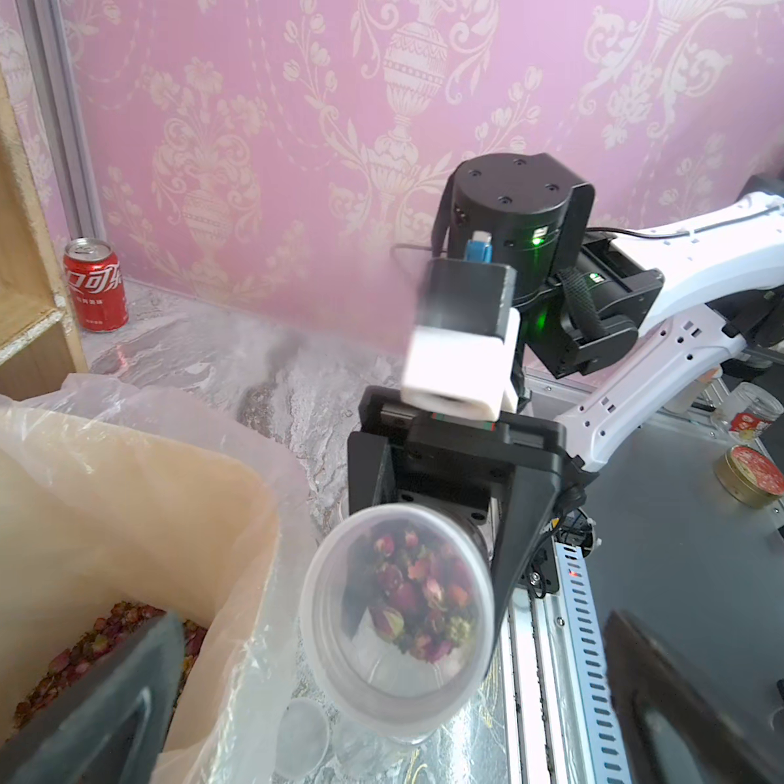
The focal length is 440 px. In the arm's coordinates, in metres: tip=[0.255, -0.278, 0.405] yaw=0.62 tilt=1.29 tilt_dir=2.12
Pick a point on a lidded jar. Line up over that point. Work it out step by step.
Lidded jar: at (396, 604)
Where the gripper would land: (360, 686)
Offset right in the picture ≈ 0.008 m
Offset up in the picture ≈ 0.018 m
Picture right, in the arm's axes = (cos(yaw), sin(yaw)) = (cos(0.62), sin(0.62)) = (0.814, 0.581)
Picture up, in the arm's axes = (-sin(yaw), cos(yaw)) = (-0.581, 0.814)
Move = offset right * picture right + offset up * picture up = 0.008 * (0.814, 0.581) + 0.018 * (-0.581, 0.814) = (-0.004, 0.019) m
New position = tip + move = (0.255, -0.278) + (-0.004, 0.019) = (0.251, -0.259) m
Length of the move = sqrt((-0.004)^2 + 0.019^2) = 0.019 m
Lined up before moving (within 0.02 m)? 0.019 < 0.02, so yes
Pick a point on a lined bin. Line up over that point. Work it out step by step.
Lined bin: at (246, 489)
Where the gripper would land: (360, 686)
Offset right in the picture ≈ -0.057 m
Offset up in the picture ≈ 0.117 m
Picture right, in the arm's axes = (cos(yaw), sin(yaw)) = (cos(0.62), sin(0.62)) = (0.814, 0.581)
Picture up, in the arm's axes = (-sin(yaw), cos(yaw)) = (-0.581, 0.814)
Move = offset right * picture right + offset up * picture up = -0.057 * (0.814, 0.581) + 0.117 * (-0.581, 0.814) = (-0.114, 0.062) m
New position = tip + move = (0.255, -0.278) + (-0.114, 0.062) = (0.141, -0.216) m
Length of the move = sqrt((-0.114)^2 + 0.062^2) = 0.130 m
Lined up before moving (within 0.02 m)? 0.130 >= 0.02, so no
